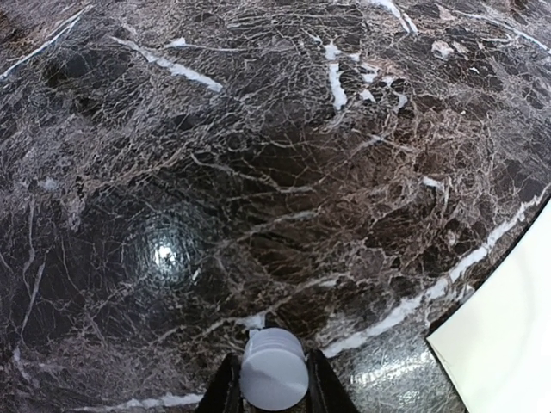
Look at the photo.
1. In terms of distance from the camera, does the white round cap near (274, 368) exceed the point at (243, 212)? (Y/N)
N
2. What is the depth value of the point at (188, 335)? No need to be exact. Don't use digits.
eleven centimetres
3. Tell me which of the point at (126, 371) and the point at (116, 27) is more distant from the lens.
the point at (116, 27)
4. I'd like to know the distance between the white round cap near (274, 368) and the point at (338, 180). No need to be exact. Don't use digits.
eight centimetres
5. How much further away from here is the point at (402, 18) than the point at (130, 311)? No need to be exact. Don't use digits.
two centimetres
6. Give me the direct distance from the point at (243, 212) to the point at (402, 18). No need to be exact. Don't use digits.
fourteen centimetres
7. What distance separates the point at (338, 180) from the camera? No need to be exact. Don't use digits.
twelve centimetres
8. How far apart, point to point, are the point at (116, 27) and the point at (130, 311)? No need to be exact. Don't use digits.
sixteen centimetres
